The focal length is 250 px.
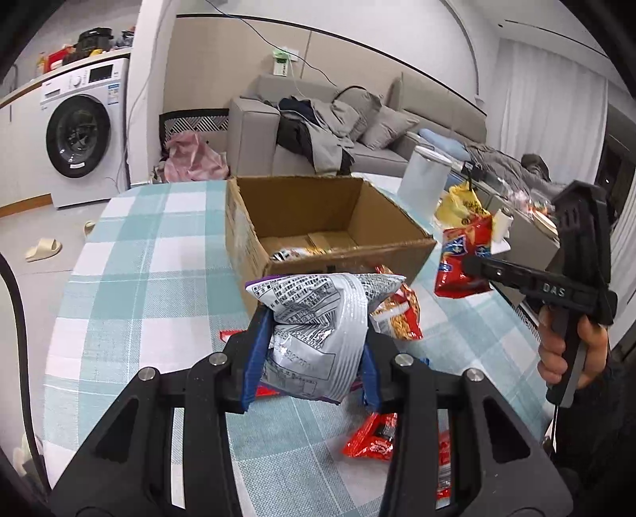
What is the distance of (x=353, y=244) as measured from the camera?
0.48 meters

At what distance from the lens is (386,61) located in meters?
2.33

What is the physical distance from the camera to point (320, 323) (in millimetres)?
104

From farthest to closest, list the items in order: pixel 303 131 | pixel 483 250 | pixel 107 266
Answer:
pixel 303 131 → pixel 107 266 → pixel 483 250

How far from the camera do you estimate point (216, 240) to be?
427 mm

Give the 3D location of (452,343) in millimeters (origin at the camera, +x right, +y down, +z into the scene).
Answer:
(232, 155, 333)

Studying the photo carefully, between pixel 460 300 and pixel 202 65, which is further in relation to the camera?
pixel 202 65

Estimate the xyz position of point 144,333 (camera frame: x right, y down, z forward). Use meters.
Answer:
(-0.214, 0.108, 0.247)

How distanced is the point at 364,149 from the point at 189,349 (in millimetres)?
2134

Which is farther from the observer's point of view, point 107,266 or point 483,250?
point 107,266

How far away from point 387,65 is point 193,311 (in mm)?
3390

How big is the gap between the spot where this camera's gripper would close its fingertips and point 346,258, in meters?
0.13

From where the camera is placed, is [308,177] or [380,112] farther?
[380,112]

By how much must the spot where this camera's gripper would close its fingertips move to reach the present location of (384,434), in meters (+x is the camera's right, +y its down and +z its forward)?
(0.071, 0.145, 0.048)

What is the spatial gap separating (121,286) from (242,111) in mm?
1483

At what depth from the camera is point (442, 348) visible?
1.057ft

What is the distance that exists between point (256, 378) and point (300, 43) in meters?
3.01

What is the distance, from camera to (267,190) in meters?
0.39

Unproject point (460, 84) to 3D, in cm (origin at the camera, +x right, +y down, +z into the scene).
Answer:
(236.3, -261.0, 269.0)

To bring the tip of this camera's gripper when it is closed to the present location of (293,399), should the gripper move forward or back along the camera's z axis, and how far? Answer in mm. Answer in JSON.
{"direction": "forward", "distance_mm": 103}

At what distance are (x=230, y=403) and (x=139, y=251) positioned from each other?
411 mm

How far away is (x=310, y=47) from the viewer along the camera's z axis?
2.05m

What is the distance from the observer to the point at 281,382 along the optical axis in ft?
0.33

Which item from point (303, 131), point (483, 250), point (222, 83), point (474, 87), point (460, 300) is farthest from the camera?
point (474, 87)

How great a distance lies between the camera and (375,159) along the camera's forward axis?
1.92 meters

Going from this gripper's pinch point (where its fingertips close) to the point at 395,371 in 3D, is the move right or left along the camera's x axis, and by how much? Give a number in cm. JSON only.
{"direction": "right", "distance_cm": 2.9}

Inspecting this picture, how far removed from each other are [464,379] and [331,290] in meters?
0.07
